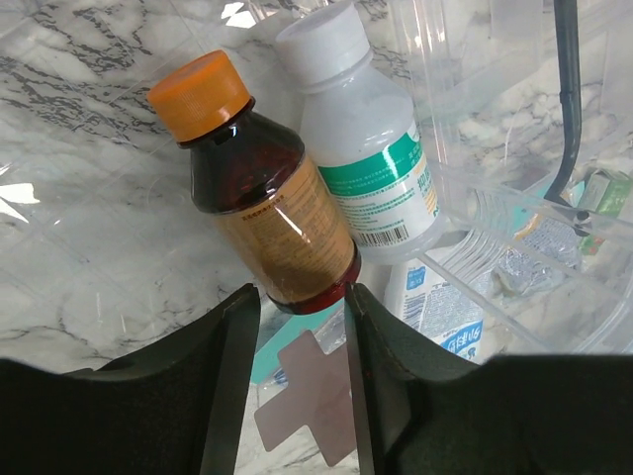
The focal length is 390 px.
If the brown bottle near column 262, row 190 should be pushed toward the white bottle near column 359, row 129, do the fingers go on its left or right side in the camera image? left
Suppose the picture is rotated 180 degrees. Which side of the gripper would the blue label near column 416, row 276 then be on, left or right? left
Is the blue label near column 416, row 276 farther from the left or right edge of the photo? left
Which half of the frame is the worse place to drop a tool that must not touch the orange cap near column 205, row 93, left or right? left
A gripper sweeps horizontally across the image from the right edge to the left edge. Which does it pass first, the brown bottle near column 262, row 190 or the white bottle near column 359, row 129? the white bottle
Scrolling through this picture from its lower end, which of the green label near column 363, row 177 or the blue label near column 416, row 276 do you come across first? the blue label
